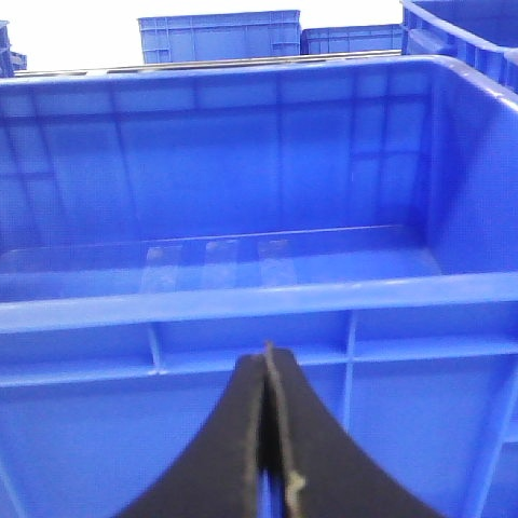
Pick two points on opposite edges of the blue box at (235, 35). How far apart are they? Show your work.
Physical size ≈ 30.5 cm
Opposite edges: (141, 40), (298, 32)
Size in the image = sqrt((298 - 141)^2 + (40 - 32)^2) = 157 px
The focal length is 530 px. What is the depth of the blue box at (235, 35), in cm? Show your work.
Depth = focal length * physical size / size in the image = 530 * 30.5 / 157 = 103.0 cm
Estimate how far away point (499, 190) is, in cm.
33.4
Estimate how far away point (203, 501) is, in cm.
6.5
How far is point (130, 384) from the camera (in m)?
0.18
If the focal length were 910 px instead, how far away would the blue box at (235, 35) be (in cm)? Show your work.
Depth = focal length * physical size / size in the image = 910 * 30.5 / 157 = 176.8 cm
